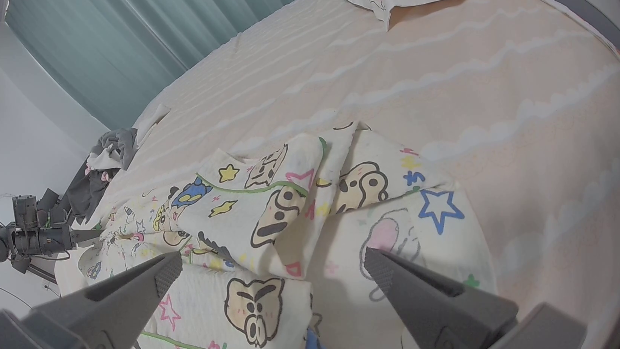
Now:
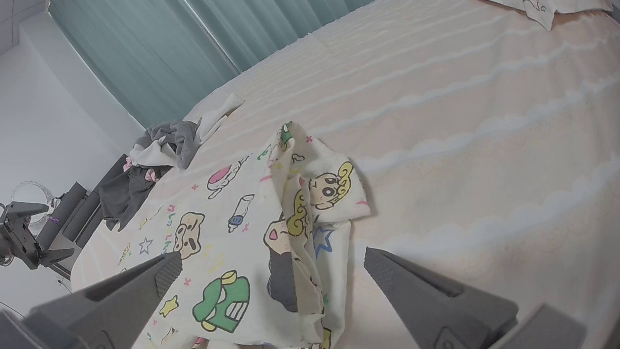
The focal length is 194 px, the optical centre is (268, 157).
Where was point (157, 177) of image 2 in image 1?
[110, 178]
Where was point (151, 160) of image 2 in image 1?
[103, 165]
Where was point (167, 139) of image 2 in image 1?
[114, 146]
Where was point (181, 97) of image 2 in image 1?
[136, 95]
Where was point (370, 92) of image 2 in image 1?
[214, 114]
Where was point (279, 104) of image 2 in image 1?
[180, 117]
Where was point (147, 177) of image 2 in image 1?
[102, 179]
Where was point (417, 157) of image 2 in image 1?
[199, 166]
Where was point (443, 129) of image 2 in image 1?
[218, 148]
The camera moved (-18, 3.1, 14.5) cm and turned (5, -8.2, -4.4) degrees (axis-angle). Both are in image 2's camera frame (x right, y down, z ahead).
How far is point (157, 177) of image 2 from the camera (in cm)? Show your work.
Match in image 1: (110, 178)
Lens distortion: too large to triangulate
Depth by eye: about 57.1 cm
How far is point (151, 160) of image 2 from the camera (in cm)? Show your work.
Match in image 1: (103, 165)
Lens distortion: too large to triangulate
Depth by eye: about 54.6 cm
